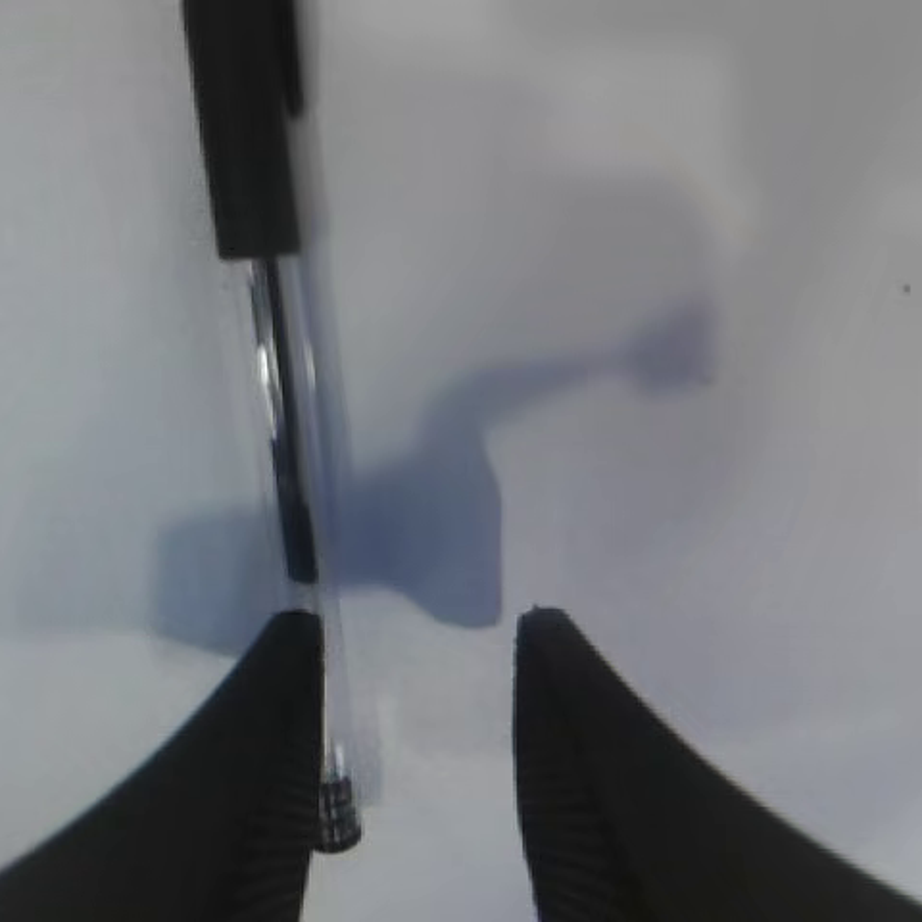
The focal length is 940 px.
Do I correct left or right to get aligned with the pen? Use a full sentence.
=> To center on the pen, the arm must translate left.
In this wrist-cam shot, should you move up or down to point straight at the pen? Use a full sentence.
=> Pointing the TCP at the pen means moving it in the image up.
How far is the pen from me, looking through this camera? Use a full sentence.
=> In camera coordinates, the pen has a depth of 108 millimeters.
